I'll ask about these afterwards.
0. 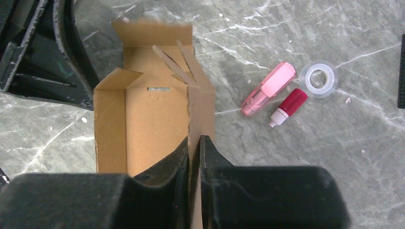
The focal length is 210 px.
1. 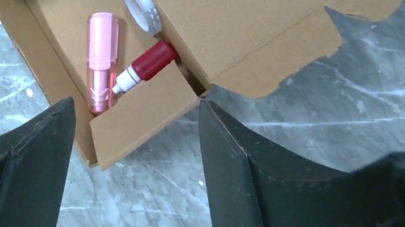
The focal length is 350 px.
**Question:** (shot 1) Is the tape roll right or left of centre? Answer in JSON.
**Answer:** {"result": "left"}

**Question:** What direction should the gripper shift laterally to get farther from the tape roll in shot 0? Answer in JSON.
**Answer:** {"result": "left"}

